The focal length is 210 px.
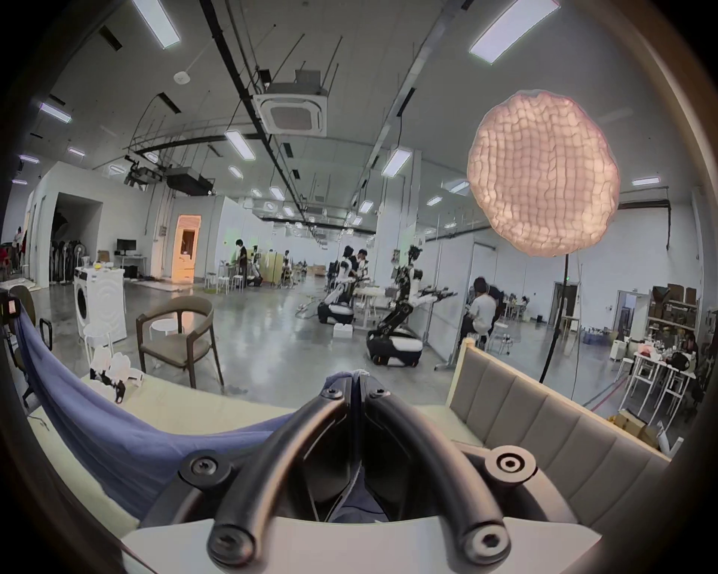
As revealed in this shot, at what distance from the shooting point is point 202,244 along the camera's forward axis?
5673 mm

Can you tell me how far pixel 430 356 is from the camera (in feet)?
9.66

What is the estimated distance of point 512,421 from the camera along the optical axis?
1.812ft

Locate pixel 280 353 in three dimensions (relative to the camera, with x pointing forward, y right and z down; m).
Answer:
(2.472, -0.992, 0.831)

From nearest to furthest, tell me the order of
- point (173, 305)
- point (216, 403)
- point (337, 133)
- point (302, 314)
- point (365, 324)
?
point (216, 403) → point (173, 305) → point (365, 324) → point (302, 314) → point (337, 133)

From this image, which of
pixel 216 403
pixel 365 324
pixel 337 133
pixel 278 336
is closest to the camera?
pixel 216 403

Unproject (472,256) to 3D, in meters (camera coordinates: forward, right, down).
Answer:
(2.390, 1.407, -0.385)

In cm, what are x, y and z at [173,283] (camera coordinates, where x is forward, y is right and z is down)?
(504.8, -589.2, -12.9)

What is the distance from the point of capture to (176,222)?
5166 mm

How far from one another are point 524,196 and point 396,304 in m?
2.02

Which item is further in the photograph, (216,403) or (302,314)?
(302,314)

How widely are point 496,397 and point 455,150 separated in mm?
6623

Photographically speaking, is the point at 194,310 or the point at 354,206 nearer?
the point at 194,310

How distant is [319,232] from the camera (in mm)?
7814

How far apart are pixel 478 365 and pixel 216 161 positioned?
342.24 inches

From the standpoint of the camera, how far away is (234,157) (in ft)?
18.61

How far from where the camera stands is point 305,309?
189.96 inches

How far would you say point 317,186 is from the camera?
789.3 cm

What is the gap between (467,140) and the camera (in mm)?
4372

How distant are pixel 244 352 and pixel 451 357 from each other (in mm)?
2653

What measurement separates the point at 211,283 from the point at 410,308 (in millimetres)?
5948

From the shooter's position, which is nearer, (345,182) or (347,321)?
(347,321)

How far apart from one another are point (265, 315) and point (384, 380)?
9.610ft
